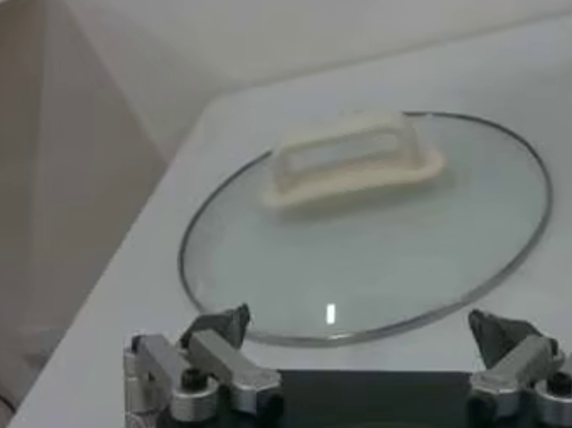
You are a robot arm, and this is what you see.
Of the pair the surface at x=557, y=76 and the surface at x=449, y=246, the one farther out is the surface at x=557, y=76.
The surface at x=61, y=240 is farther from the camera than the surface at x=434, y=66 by 353 mm.
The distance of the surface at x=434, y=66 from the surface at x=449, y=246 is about 315 mm.
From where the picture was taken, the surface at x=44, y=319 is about 1073 mm away.
